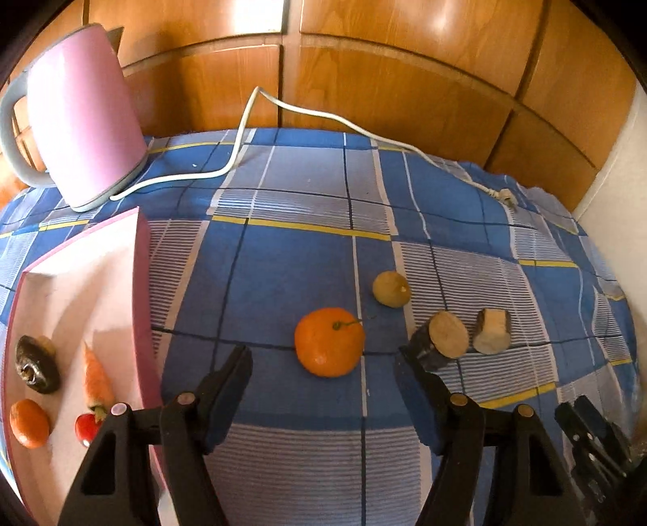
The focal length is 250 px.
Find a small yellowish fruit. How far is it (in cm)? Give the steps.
Location: (391, 288)
Opposite edges: (391, 270), (391, 308)
Size in the image = 308 - 270 = 38 px
Real size ≈ 2.7 cm
Distance from the camera = focal length * real size / size in the image = 250 * 2.7 / 38 = 17.8 cm
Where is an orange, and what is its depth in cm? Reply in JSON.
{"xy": [328, 342], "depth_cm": 12.8}
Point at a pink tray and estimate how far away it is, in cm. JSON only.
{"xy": [139, 283], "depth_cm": 13.9}
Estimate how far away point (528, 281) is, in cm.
22.0
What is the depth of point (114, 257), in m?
0.167
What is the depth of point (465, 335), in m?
0.148
